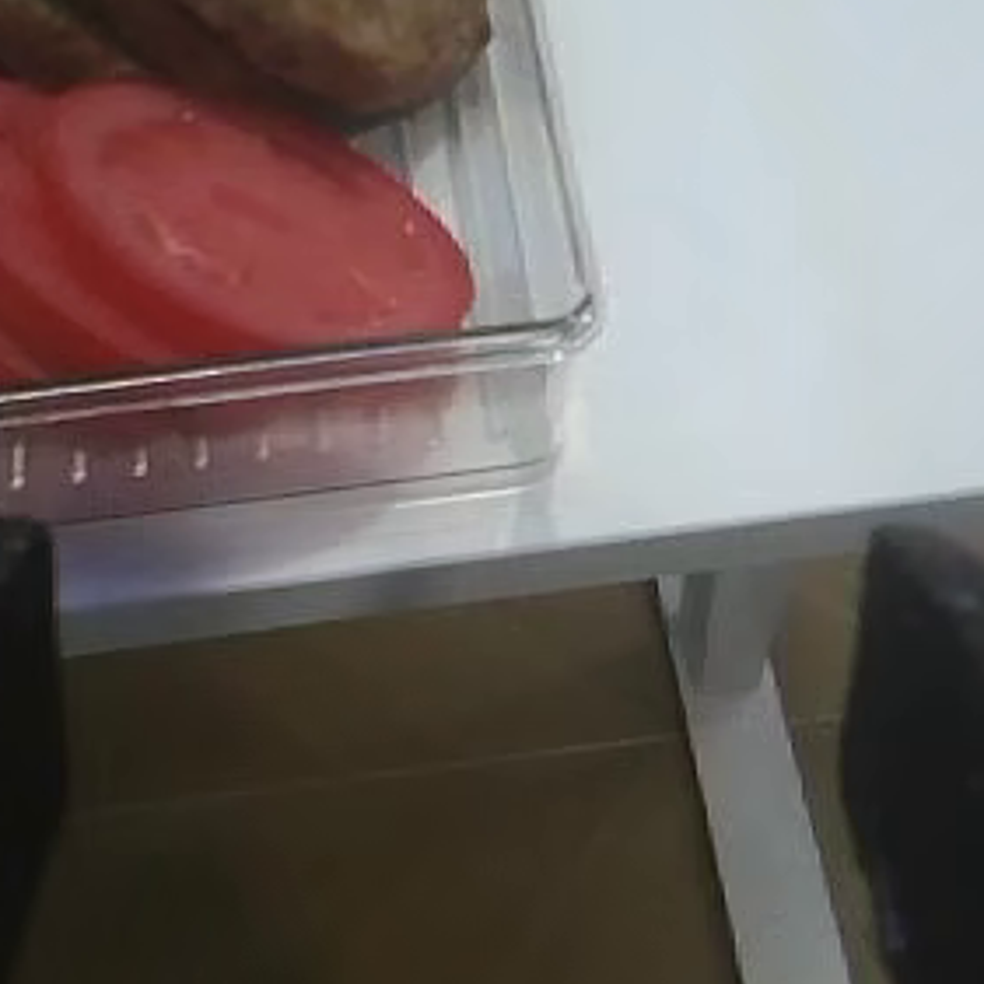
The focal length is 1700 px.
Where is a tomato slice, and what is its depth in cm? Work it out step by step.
Location: (246, 229)
Opposite edges: (50, 189), (470, 285)
Size in pixels = √((470 - 50)² + (285 - 189)²) = 431 px
Real size ≈ 7.7 cm
Depth = focal length · real size / size in pixels = 1700 · 7.7 / 431 = 30.4 cm
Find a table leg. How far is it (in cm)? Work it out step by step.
Location: (751, 877)
Opposite edges: (721, 882), (821, 865)
Size in pixels = √((821 - 721)² + (882 - 865)²) = 101 px
Real size ≈ 5.8 cm
Depth = focal length · real size / size in pixels = 1700 · 5.8 / 101 = 97.6 cm
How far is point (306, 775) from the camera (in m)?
1.062
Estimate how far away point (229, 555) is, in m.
0.300
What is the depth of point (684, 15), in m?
0.370
